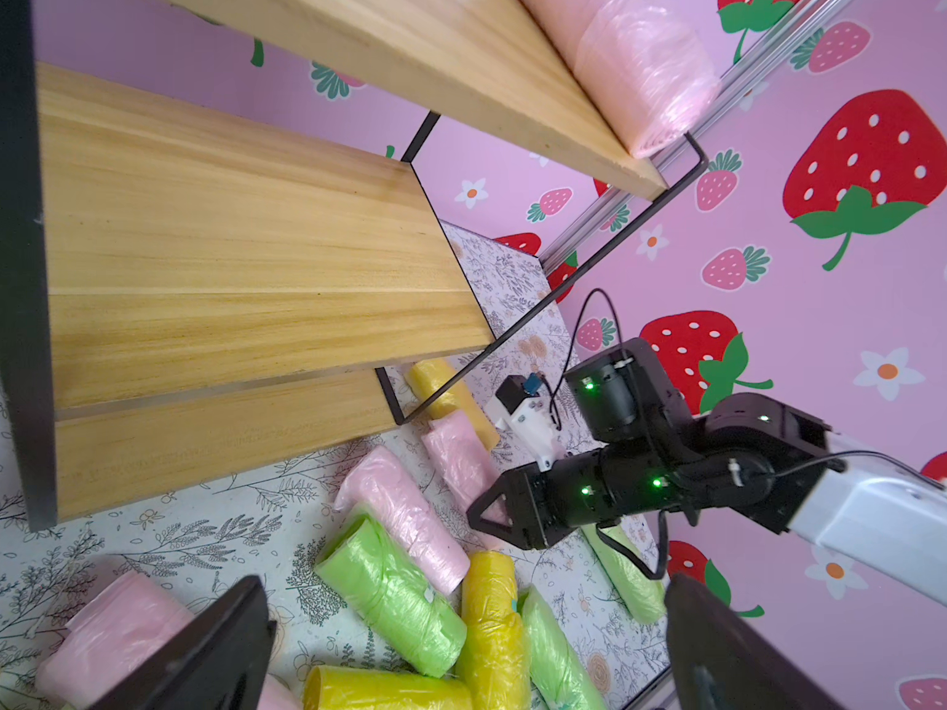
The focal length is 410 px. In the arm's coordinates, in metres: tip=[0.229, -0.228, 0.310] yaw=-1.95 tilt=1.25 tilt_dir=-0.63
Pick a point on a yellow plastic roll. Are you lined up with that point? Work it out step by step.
Yellow plastic roll: pixel (434, 371)
Spot straight below the gripper: (297, 651)
Error right in the picture ≈ 0.123 m
Error up in the picture ≈ 0.272 m
Picture right, in the arm's axes = (cos(yaw), sin(yaw)) = (cos(-1.95), sin(-1.95)) = (-0.370, -0.929)
Picture up, in the arm's axes = (-sin(yaw), cos(yaw)) = (0.929, -0.370)
Move = error right * picture right + error up * picture up = 0.123 * (-0.370, -0.929) + 0.272 * (0.929, -0.370) = (0.207, -0.215) m
Target = tip + move = (0.229, -0.228) + (0.207, -0.215) = (0.436, -0.443) m
Length of the move = sqrt(0.207^2 + (-0.215)^2) = 0.298 m
Lined up (within 0.02 m)? 0.298 >= 0.02, so no
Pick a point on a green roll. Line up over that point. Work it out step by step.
Green roll: pixel (364, 566)
Spot straight below the gripper: (297, 651)
Error right in the picture ≈ 0.074 m
Error up in the picture ≈ 0.068 m
Picture right, in the arm's axes = (cos(yaw), sin(yaw)) = (cos(-1.95), sin(-1.95)) = (-0.370, -0.929)
Picture up, in the arm's axes = (-sin(yaw), cos(yaw)) = (0.929, -0.370)
Move = error right * picture right + error up * picture up = 0.074 * (-0.370, -0.929) + 0.068 * (0.929, -0.370) = (0.036, -0.094) m
Target = tip + move = (0.229, -0.228) + (0.036, -0.094) = (0.265, -0.322) m
Length of the move = sqrt(0.036^2 + (-0.094)^2) = 0.101 m
Lined up before the move (within 0.02 m)? 0.101 >= 0.02, so no
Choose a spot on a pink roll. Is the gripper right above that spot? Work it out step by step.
Pink roll: pixel (634, 56)
Spot straight below the gripper: (297, 651)
Error right in the picture ≈ 0.043 m
Error up in the picture ≈ 0.219 m
Picture right, in the arm's axes = (cos(yaw), sin(yaw)) = (cos(-1.95), sin(-1.95)) = (-0.370, -0.929)
Picture up, in the arm's axes = (-sin(yaw), cos(yaw)) = (0.929, -0.370)
Move = error right * picture right + error up * picture up = 0.043 * (-0.370, -0.929) + 0.219 * (0.929, -0.370) = (0.188, -0.121) m
Target = tip + move = (0.229, -0.228) + (0.188, -0.121) = (0.417, -0.349) m
Length of the move = sqrt(0.188^2 + (-0.121)^2) = 0.224 m
Lined up (within 0.02 m)? 0.224 >= 0.02, so no
